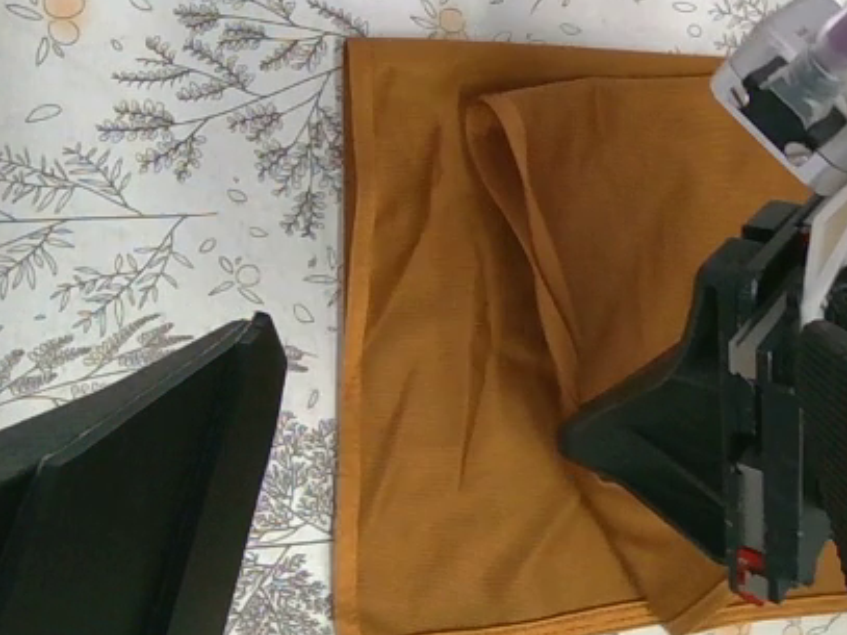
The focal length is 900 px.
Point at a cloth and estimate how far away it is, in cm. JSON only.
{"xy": [556, 171], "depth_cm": 36.7}
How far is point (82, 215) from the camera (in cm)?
30.8
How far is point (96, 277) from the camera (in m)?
0.308
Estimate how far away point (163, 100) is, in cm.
31.8
